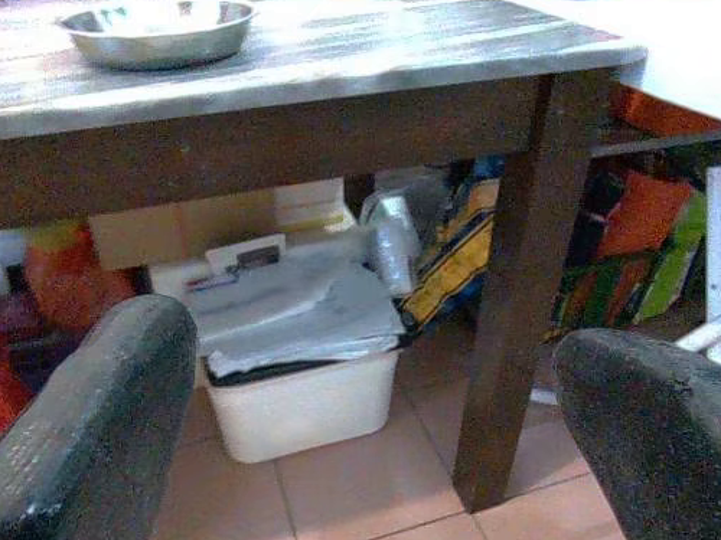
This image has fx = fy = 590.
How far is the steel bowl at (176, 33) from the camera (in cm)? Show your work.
Physical size ≈ 13.2 cm
Endpoints: (72, 38), (247, 30)
Apparent size = √((247 − 72)² + (38 − 30)²) = 175 px
Distance from the camera = focal length × physical size ÷ apparent size = 590 × 13.2 ÷ 175 = 44.5 cm
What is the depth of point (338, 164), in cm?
47.0
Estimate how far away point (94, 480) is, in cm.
6.3
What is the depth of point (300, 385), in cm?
92.2
